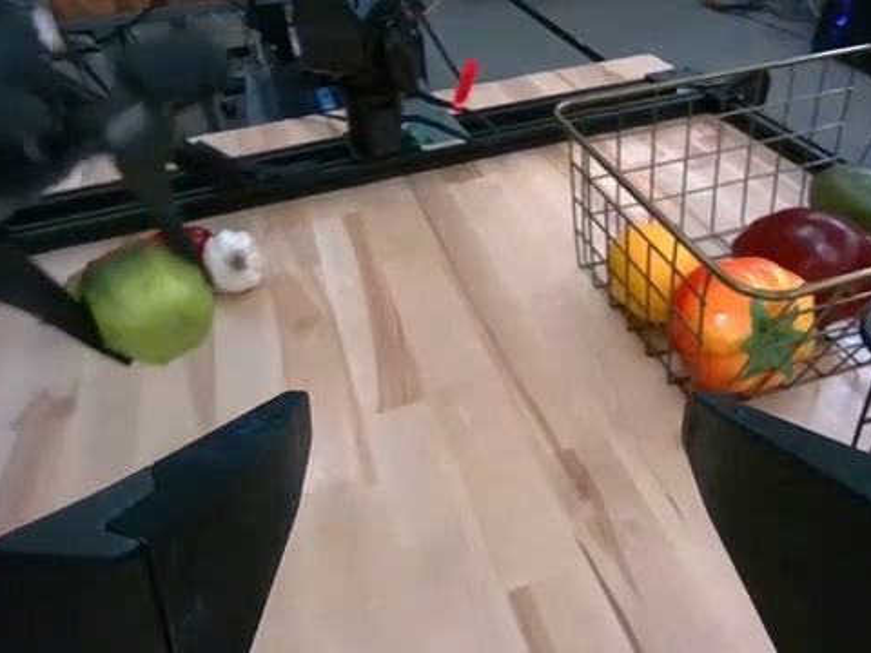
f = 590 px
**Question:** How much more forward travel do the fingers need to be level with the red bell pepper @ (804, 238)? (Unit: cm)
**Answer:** About 26.0 cm

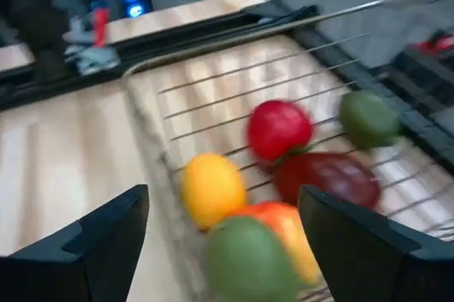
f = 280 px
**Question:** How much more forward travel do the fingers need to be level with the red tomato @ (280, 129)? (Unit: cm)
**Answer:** About 15.0 cm

